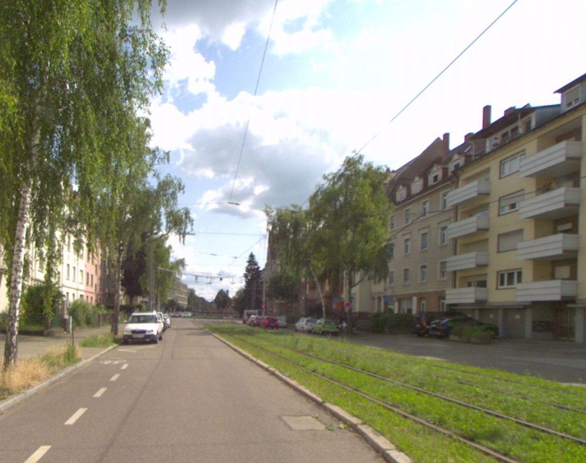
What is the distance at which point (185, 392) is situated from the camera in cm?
827

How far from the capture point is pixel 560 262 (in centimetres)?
3378

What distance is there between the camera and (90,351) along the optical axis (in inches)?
605

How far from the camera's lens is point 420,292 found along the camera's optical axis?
4695 centimetres

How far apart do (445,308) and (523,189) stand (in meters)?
12.2

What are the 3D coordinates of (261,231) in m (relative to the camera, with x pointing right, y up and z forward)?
(-3.84, -0.14, 46.98)

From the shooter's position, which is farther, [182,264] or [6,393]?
[182,264]

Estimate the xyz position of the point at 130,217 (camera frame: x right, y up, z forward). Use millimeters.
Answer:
(-8327, 782, 21087)

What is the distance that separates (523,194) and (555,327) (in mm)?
9623

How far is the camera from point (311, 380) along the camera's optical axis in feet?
32.2

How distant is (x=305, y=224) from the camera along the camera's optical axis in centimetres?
4445

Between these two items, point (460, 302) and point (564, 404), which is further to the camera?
point (460, 302)

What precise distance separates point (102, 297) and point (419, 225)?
46.6m

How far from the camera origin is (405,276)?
50.4 metres

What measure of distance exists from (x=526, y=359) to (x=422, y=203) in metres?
28.7

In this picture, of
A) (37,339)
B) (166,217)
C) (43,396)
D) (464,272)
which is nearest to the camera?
(43,396)

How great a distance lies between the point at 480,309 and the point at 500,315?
208cm

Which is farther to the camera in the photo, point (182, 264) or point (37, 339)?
point (182, 264)

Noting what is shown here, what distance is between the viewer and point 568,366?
18.4 metres

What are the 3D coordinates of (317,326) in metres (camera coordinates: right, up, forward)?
(1.91, -8.75, 39.87)

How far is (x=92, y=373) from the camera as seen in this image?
10444 millimetres

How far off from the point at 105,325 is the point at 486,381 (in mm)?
31153

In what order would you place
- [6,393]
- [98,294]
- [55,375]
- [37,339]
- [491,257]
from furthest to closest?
[98,294] → [491,257] → [37,339] → [55,375] → [6,393]
